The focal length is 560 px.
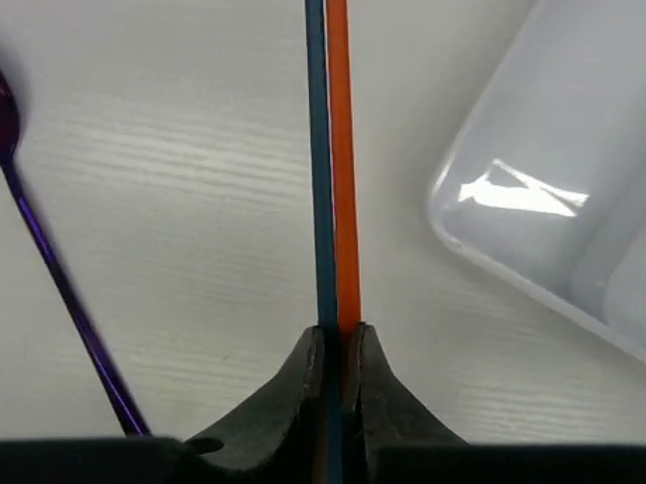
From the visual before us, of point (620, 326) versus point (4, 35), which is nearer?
point (620, 326)

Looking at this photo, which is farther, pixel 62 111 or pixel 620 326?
pixel 62 111

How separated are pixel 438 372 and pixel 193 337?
0.339ft

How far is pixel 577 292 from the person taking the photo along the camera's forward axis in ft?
0.71

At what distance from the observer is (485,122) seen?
21.6cm

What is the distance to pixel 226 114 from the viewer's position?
0.748 feet

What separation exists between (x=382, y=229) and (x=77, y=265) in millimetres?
127

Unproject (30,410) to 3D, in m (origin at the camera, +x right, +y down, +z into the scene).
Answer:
(-0.126, 0.073, 0.243)

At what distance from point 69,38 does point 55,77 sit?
17 mm

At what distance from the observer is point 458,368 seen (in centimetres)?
22.4

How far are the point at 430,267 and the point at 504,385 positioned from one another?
0.06 meters

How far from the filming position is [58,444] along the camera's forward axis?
3.5 centimetres

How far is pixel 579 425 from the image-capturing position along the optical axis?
0.723 feet

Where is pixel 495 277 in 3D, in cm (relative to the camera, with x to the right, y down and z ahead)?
(7.0, 1.4, 22.0)

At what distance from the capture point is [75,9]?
9.12 inches

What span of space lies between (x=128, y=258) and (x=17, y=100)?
7.8 cm

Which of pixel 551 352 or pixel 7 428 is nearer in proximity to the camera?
pixel 551 352

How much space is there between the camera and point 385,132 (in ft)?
0.73

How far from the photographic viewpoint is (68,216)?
23.7 cm

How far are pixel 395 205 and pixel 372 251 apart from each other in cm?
2.1

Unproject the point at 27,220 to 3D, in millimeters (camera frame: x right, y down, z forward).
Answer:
(-121, -8, 236)
